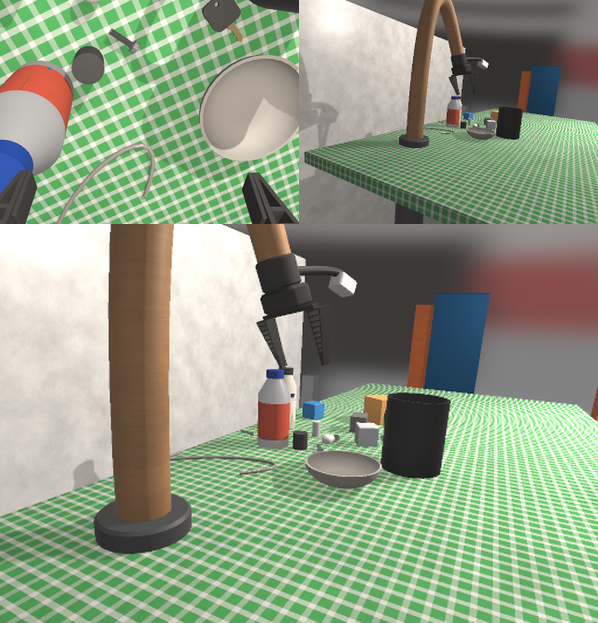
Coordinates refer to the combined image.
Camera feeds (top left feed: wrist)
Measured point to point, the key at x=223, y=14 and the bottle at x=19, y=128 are 7.5 in apart.
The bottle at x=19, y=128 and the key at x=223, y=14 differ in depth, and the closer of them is the bottle.
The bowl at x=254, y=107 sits 11.8 in from the camera.
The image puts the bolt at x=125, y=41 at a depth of 9.9 in.
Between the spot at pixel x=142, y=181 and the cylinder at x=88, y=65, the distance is 5.7 in.
